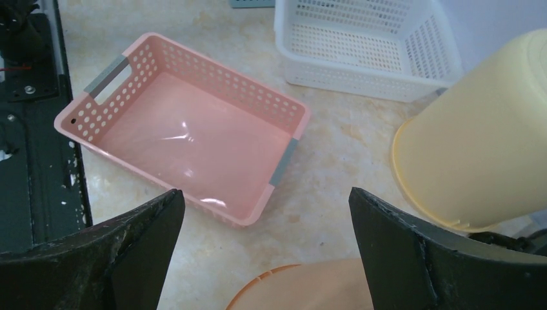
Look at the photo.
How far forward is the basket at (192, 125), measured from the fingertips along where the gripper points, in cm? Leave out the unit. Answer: 27
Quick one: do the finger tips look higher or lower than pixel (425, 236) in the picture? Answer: higher
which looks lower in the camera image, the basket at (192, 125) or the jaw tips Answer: the jaw tips
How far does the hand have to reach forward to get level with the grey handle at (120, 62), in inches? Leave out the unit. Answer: 12
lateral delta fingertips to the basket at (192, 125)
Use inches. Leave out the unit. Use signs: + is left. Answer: +5
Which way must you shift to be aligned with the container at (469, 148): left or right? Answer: right
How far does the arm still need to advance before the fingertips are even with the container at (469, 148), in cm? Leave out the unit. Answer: 16
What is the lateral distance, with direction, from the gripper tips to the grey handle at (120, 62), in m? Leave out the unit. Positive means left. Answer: +0.23
